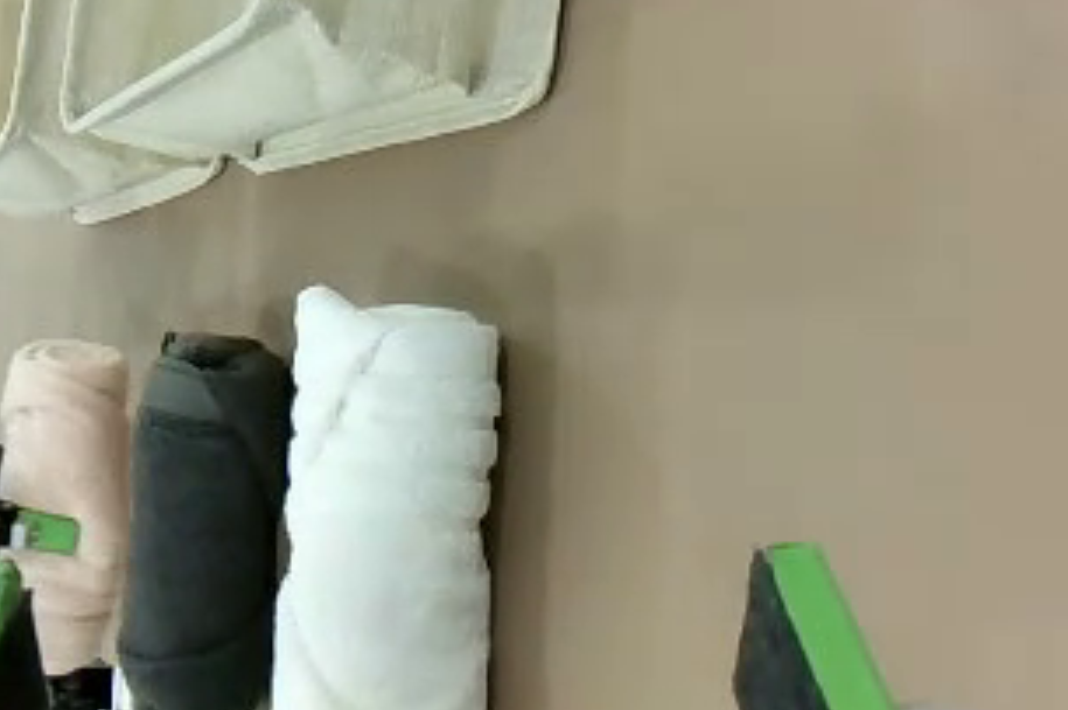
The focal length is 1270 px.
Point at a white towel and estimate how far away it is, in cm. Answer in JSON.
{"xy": [397, 400], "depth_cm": 47.3}
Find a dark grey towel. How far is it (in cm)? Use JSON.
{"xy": [211, 442], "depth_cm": 61.4}
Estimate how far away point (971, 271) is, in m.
0.338
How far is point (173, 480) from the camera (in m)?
0.617
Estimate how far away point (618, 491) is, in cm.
45.0
